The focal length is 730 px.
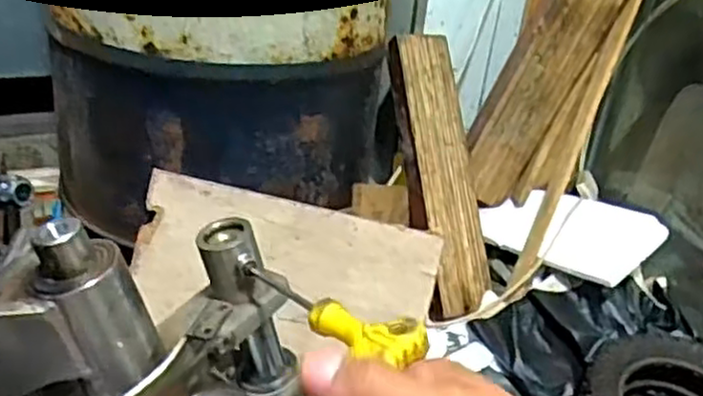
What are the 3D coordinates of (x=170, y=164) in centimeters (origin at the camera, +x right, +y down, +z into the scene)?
(-26.8, -5.0, 107.6)

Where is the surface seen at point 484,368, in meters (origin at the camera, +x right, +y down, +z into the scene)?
(0.193, 0.247, 1.052)

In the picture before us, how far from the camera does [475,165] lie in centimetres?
130.3

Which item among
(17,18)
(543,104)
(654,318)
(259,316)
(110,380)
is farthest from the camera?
(17,18)

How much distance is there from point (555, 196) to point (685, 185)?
0.24 m

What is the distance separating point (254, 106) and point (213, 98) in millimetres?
60

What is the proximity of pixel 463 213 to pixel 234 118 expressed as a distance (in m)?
0.40

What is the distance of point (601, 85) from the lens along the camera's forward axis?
121.6 centimetres

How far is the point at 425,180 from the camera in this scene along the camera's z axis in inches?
46.30

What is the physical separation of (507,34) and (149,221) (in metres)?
0.73

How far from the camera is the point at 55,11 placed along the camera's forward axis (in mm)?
1045

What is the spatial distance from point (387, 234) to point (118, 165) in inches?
16.55

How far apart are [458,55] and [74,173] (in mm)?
688

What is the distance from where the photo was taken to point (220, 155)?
3.520ft

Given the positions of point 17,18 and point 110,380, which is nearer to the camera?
point 110,380

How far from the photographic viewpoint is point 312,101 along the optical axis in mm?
1084

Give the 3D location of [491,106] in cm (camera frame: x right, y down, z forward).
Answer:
(24.5, -16.0, 127.4)

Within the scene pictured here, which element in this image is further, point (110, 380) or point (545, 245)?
point (545, 245)

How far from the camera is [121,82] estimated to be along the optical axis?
1.04m

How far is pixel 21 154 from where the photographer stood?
159.0cm

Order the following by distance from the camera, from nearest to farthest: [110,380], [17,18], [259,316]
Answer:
1. [110,380]
2. [259,316]
3. [17,18]

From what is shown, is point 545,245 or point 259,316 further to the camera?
point 545,245

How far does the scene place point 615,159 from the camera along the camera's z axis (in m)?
1.46
